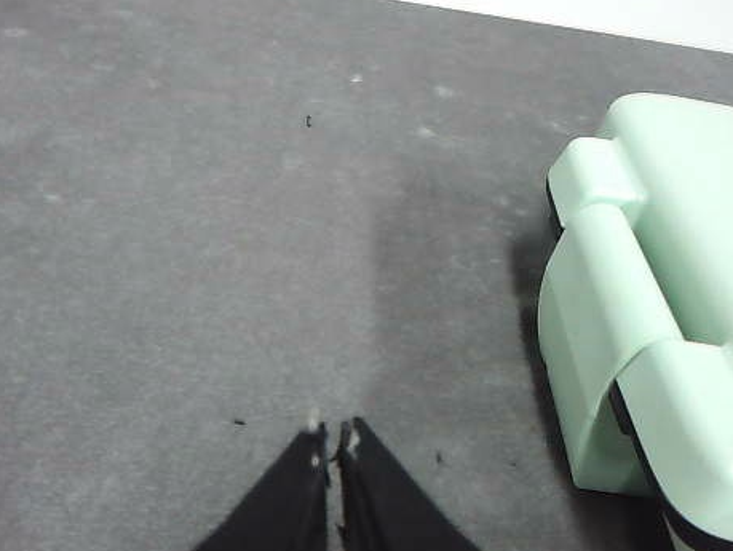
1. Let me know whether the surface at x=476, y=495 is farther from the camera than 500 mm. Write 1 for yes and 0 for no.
0
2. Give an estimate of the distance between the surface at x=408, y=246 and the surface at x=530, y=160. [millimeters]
138
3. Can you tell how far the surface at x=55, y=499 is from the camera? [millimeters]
223
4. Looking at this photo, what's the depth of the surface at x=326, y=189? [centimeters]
39
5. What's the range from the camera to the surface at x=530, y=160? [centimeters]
46
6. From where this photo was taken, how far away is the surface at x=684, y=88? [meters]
0.60
